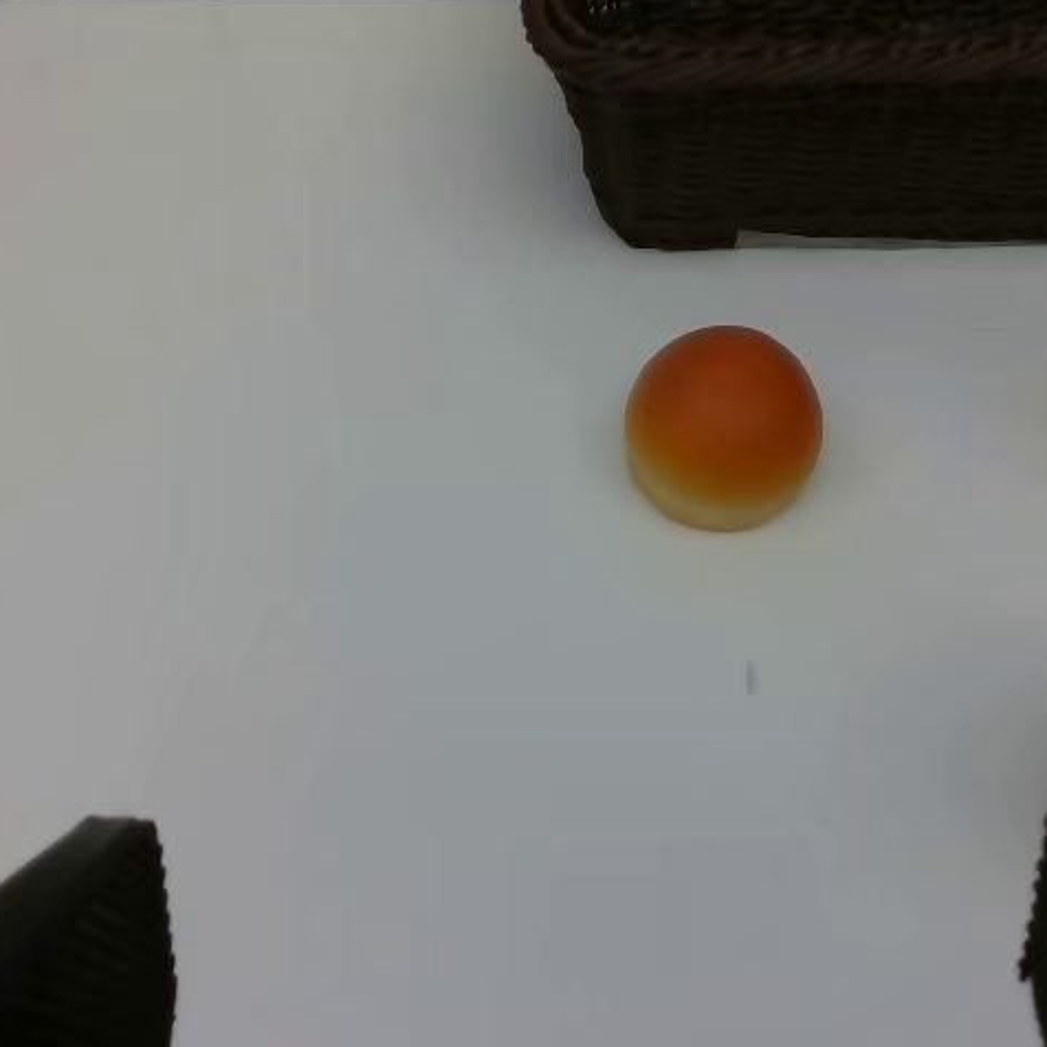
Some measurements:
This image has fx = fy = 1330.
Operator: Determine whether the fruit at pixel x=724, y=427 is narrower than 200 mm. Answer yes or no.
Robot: yes
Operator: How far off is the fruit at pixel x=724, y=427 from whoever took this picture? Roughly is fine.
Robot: 42 cm
